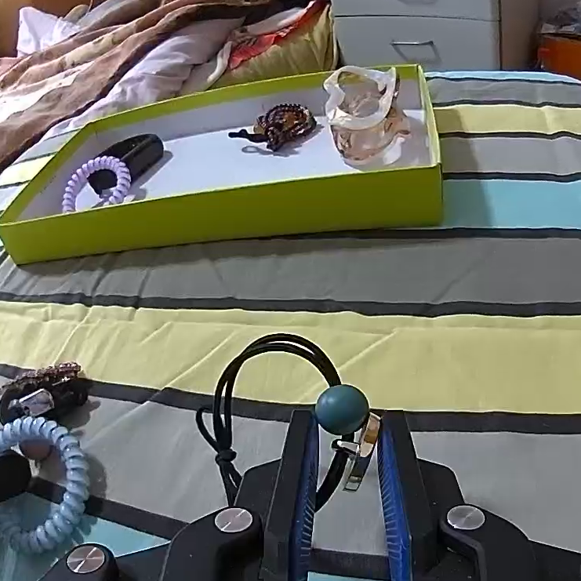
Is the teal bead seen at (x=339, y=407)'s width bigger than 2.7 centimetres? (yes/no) No.
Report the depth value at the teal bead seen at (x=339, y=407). 0.114 metres.
